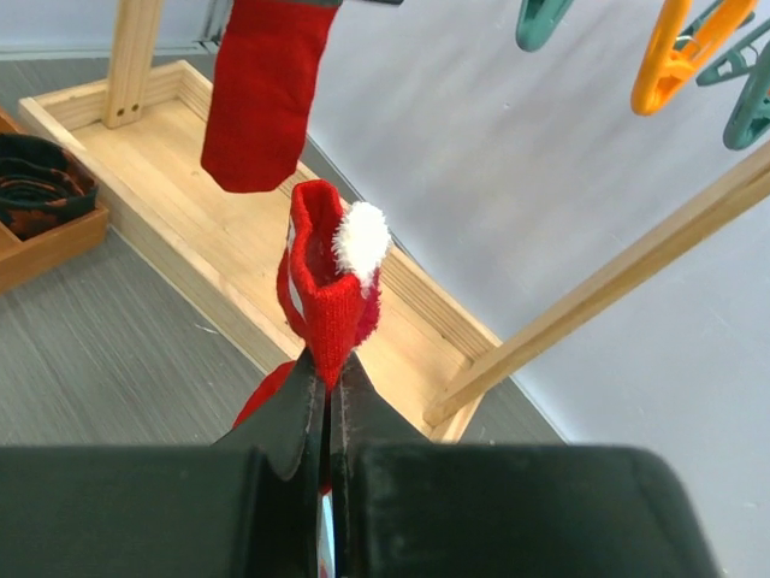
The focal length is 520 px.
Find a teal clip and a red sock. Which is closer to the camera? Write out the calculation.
Teal clip: at (535, 30), depth ≈ 24.1 cm
Red sock: at (277, 29), depth ≈ 33.1 cm
Depths: 24.1 < 33.1
Answer: teal clip
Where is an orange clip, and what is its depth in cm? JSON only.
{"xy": [677, 53], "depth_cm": 22.8}
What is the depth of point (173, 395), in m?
0.483
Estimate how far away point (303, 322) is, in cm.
11.8
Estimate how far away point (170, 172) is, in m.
0.630
